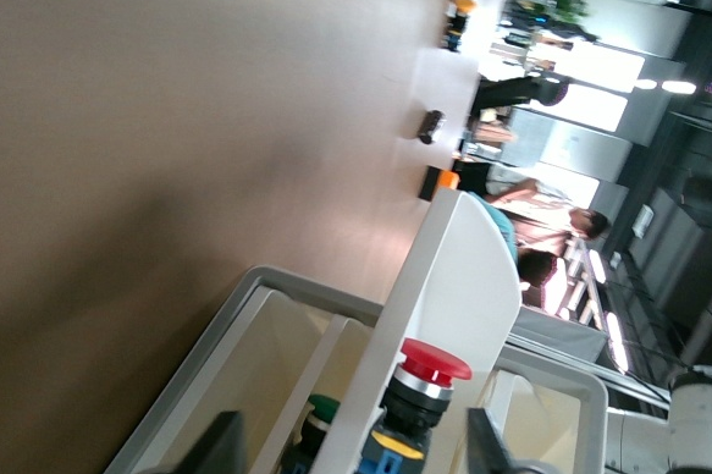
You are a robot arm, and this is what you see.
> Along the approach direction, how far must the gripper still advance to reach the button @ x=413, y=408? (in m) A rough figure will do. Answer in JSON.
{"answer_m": 0.04}
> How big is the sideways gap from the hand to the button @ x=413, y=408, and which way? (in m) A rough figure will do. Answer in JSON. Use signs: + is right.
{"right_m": 0.02}
